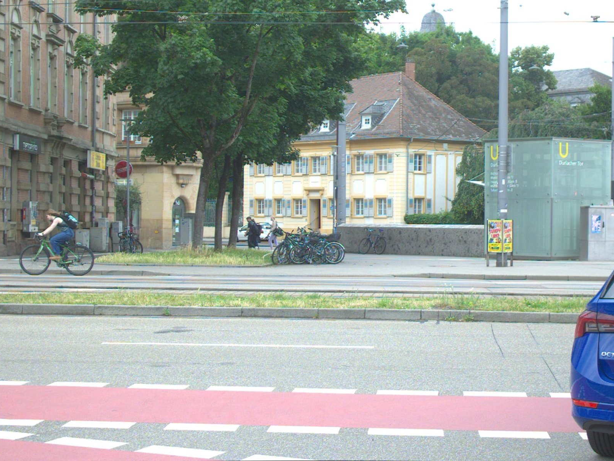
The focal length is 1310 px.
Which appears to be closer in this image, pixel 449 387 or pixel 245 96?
pixel 449 387

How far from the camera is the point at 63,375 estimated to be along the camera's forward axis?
39.0 feet

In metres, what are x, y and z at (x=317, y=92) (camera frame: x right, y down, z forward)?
(0.37, -5.07, 48.50)

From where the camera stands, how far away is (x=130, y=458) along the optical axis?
8.05m

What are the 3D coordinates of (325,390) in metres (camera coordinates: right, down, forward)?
(0.15, 1.33, 10.97)

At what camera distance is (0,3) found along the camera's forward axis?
3925 centimetres

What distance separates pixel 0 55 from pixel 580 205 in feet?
64.0

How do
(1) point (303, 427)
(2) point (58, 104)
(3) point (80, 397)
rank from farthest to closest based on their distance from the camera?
1. (2) point (58, 104)
2. (3) point (80, 397)
3. (1) point (303, 427)

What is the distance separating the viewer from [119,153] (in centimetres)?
5750

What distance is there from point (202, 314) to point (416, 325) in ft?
9.55

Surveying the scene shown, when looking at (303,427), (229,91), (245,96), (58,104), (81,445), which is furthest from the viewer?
(58,104)

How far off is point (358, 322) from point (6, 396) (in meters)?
6.85

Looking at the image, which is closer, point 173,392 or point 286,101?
point 173,392

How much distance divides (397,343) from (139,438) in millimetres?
6077

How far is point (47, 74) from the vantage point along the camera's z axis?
46.4 m

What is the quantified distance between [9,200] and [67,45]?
31.4ft

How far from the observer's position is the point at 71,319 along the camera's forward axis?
17.0 m

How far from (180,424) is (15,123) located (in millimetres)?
32887

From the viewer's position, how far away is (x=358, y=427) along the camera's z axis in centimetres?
919

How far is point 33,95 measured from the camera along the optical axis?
144ft

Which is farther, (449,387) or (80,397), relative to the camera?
(449,387)

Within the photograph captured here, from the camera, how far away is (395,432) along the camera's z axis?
9.03 meters

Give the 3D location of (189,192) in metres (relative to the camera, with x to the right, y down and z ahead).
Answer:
(-6.33, -2.05, 70.67)
